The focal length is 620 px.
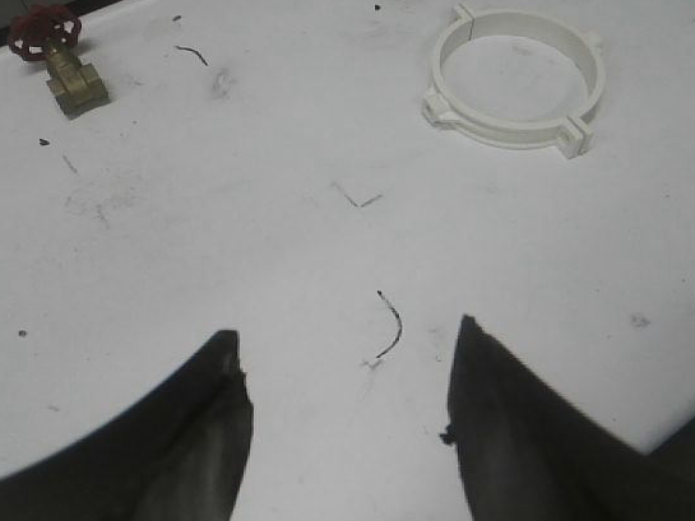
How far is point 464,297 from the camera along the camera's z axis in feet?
1.210

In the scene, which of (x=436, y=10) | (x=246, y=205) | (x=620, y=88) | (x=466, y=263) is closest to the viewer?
(x=466, y=263)

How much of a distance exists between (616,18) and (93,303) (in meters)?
0.437

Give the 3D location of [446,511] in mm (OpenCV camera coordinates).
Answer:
(49, 122, 312)

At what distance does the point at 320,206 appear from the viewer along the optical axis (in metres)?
0.404

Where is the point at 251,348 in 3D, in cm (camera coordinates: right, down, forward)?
(-5.4, 5.0, 35.7)

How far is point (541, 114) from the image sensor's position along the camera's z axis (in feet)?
1.439

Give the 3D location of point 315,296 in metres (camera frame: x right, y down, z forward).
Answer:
(-0.019, 0.021, 0.372)

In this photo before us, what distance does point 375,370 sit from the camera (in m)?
0.349

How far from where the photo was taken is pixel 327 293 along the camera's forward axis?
37.2 centimetres

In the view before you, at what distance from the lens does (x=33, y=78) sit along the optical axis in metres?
0.465

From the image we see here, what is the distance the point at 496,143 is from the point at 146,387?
269mm

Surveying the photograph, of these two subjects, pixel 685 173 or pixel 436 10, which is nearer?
pixel 685 173

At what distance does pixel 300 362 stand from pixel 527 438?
0.272 m

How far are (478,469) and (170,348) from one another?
27.9 cm

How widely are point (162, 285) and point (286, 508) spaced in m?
0.148

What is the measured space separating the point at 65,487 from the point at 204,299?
1.009 ft

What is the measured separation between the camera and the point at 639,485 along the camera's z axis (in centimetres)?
7.1

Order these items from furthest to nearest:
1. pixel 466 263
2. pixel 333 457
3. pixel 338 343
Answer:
pixel 466 263 > pixel 338 343 > pixel 333 457

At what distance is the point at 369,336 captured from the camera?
35.8 cm

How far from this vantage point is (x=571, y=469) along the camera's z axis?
75 millimetres

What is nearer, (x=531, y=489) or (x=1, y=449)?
(x=531, y=489)

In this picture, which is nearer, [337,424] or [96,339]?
[337,424]
